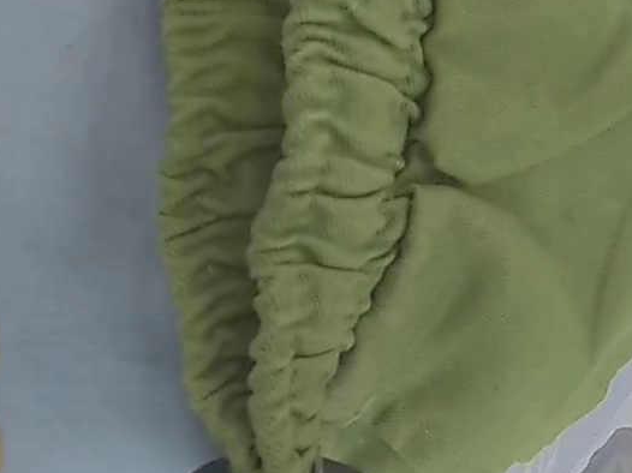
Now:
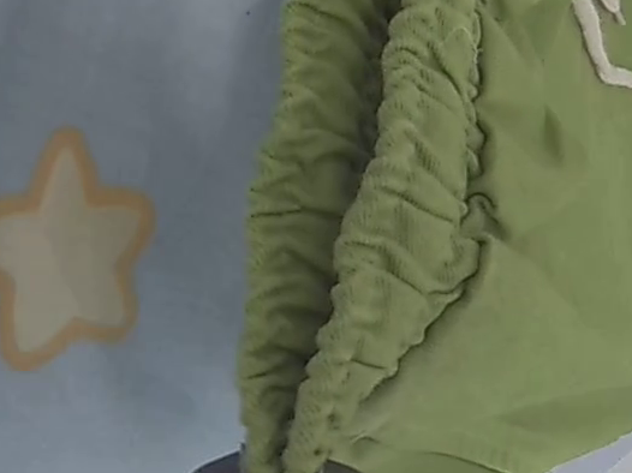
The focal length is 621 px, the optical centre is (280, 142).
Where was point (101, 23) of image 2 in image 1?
out of view
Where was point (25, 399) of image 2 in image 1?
out of view
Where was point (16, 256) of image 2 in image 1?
out of view
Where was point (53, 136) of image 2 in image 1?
out of view
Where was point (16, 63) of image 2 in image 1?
out of view
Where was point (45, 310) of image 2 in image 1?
out of view
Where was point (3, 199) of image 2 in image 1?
out of view
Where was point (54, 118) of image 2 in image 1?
out of view
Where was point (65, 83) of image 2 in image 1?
out of view
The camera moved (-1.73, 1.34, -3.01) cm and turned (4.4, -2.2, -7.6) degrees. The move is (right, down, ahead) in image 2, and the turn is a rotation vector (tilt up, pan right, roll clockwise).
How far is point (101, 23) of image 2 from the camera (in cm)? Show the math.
Match in image 1: out of view, so can't triangulate
Estimated depth: about 9.7 cm
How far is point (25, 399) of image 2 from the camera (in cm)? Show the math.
Match in image 1: out of view, so can't triangulate
Estimated depth: about 9.2 cm
